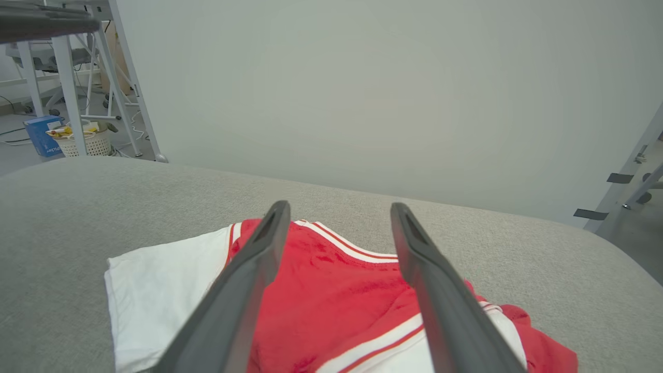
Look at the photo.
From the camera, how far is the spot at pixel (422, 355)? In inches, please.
About 6.4in.
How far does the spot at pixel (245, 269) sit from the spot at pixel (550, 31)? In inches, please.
About 23.3in.
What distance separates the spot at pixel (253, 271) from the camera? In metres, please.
About 0.076m.
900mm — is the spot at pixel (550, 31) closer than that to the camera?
Yes.
